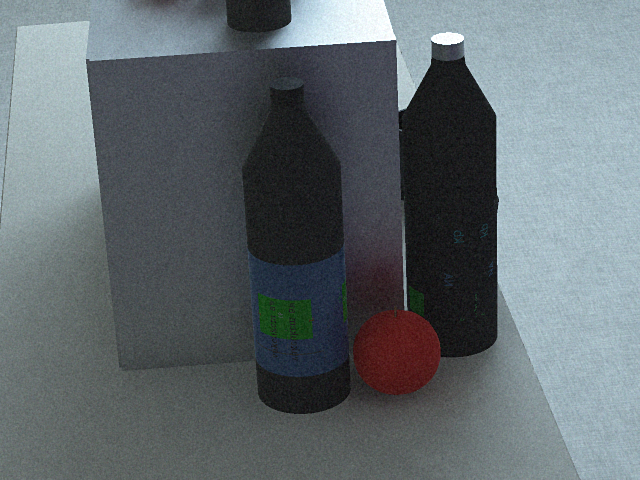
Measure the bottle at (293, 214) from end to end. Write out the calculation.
Real size ≈ 31.7 cm
Edges: (287, 77), (302, 413)
Size in the image = √((302 - 287)² + (413 - 77)²) = 336 px
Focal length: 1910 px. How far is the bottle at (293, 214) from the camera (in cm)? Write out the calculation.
Depth = focal length · real size / size in the image = 1910 · 31.7 / 336 = 180.2 cm
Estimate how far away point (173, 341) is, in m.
1.838
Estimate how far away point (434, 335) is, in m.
1.767
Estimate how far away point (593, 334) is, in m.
3.635
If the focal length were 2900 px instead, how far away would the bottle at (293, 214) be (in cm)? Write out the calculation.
Depth = focal length · real size / size in the image = 2900 · 31.7 / 336 = 273.6 cm
